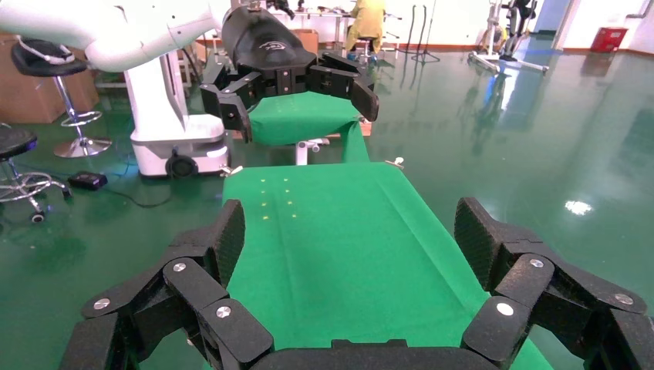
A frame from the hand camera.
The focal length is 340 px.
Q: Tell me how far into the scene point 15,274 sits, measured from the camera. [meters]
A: 1.420 meters
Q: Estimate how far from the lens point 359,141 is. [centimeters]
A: 161.8 centimeters
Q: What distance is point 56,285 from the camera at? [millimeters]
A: 1370 millimeters
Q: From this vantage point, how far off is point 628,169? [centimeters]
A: 238.9 centimeters
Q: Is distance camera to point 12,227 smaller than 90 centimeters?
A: no
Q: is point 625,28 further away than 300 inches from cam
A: no
